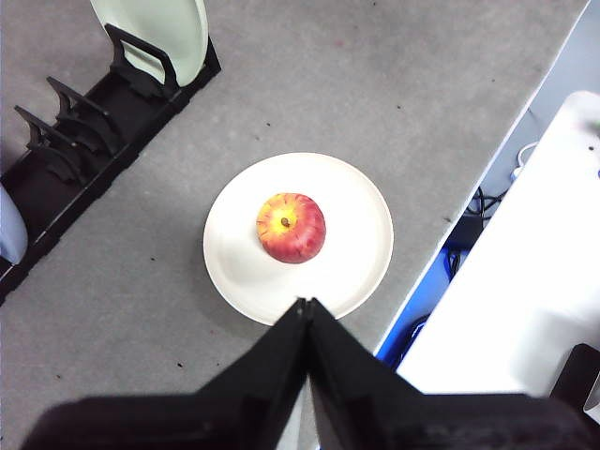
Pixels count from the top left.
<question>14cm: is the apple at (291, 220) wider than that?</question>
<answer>No.</answer>
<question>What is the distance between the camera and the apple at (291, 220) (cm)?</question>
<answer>42.6cm.</answer>
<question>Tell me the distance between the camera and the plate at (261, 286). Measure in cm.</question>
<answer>44.7cm.</answer>
